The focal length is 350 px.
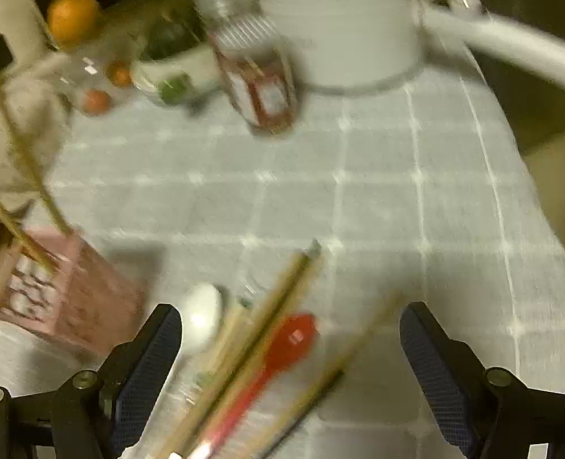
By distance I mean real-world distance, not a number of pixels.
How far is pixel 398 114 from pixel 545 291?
0.230m

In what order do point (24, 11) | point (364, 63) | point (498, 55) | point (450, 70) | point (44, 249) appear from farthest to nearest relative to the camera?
point (24, 11)
point (450, 70)
point (364, 63)
point (498, 55)
point (44, 249)

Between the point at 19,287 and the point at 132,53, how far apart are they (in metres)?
0.409

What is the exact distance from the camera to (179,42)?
376mm

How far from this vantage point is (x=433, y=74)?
0.369 metres

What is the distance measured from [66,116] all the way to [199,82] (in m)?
0.325

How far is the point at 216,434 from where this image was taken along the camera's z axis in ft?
0.680

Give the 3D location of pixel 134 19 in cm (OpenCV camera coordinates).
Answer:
(-24.6, -34.0, 46.2)

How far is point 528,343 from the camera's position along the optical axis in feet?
0.646

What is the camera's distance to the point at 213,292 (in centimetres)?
25.7

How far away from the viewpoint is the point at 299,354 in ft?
0.765

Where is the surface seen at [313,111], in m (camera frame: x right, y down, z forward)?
(0.034, -0.129, 0.369)

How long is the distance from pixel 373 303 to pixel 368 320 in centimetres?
1.4

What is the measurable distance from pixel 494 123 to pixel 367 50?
0.156 meters

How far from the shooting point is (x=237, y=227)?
1.007 ft

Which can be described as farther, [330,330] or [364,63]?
[364,63]

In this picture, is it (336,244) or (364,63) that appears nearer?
(336,244)

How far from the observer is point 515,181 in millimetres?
268

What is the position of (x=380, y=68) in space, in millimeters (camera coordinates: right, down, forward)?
(105, -174, 340)

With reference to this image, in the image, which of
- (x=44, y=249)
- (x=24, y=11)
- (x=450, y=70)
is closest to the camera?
(x=44, y=249)

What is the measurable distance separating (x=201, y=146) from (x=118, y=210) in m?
0.116

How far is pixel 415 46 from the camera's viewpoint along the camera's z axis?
33.4 cm

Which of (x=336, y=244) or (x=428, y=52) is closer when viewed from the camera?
(x=336, y=244)
